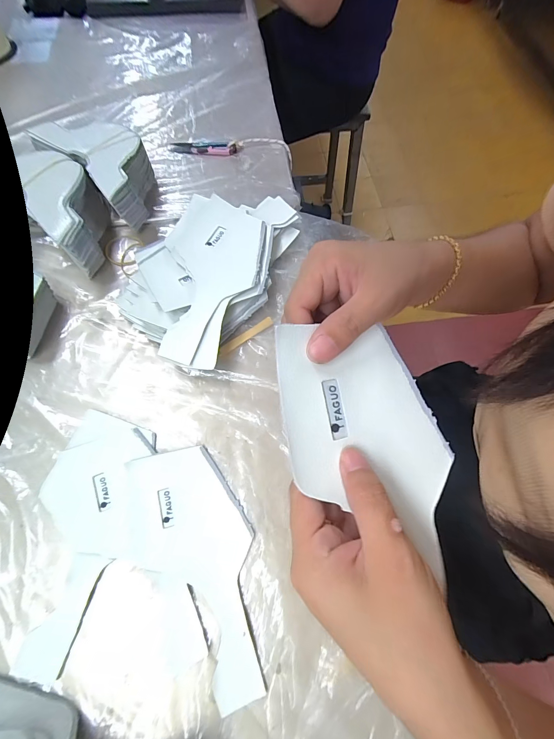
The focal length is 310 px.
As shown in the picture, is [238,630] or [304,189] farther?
[304,189]

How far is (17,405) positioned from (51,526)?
131 millimetres

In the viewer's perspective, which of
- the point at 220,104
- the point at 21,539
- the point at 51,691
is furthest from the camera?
the point at 220,104

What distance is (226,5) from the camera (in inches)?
24.00

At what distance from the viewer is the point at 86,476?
30.3 cm

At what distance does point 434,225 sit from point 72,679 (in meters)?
1.79

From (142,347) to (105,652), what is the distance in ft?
0.92

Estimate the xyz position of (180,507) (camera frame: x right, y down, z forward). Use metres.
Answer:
(-0.092, 0.132, 0.299)

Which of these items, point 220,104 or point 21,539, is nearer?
point 21,539

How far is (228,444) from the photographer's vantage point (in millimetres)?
326

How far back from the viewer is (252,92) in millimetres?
528

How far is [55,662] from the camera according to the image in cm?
25.5

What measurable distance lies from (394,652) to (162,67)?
81.7cm

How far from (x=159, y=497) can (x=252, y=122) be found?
55.4 cm

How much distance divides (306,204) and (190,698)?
3.975 ft

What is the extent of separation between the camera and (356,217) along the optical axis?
4.501ft

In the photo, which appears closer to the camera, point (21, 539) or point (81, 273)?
point (21, 539)

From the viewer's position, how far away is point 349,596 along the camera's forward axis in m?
0.14

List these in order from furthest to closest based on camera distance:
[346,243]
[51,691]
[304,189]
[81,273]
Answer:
[304,189]
[81,273]
[51,691]
[346,243]

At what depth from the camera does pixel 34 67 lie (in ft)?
1.83

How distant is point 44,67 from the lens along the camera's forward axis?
0.56m

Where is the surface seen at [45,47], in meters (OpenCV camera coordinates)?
(-0.426, -0.593, 0.574)

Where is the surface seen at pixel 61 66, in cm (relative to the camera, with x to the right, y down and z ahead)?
(-38.4, -54.0, 55.6)
